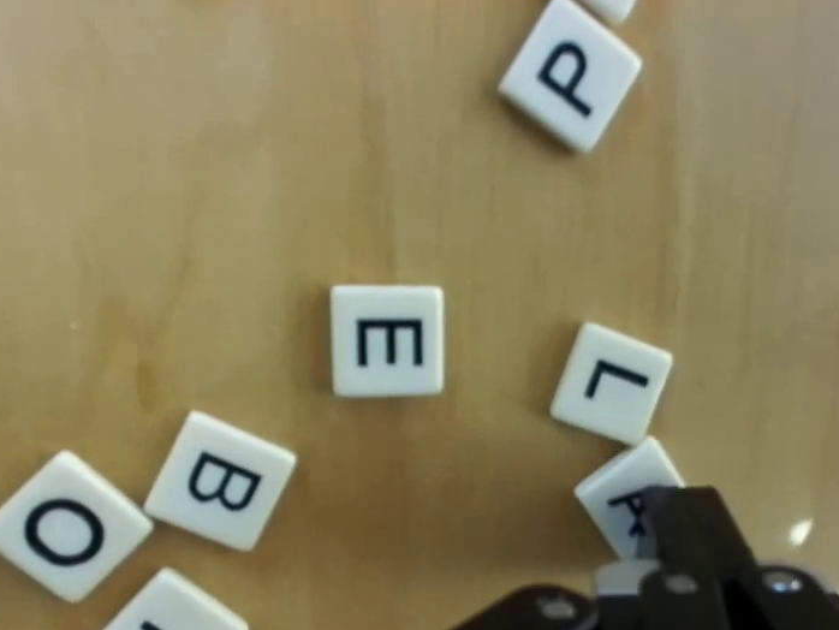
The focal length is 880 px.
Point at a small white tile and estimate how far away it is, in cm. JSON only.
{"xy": [70, 528], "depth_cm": 14.0}
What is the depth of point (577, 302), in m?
0.162
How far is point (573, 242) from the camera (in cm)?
15.9
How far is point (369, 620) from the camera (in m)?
0.164
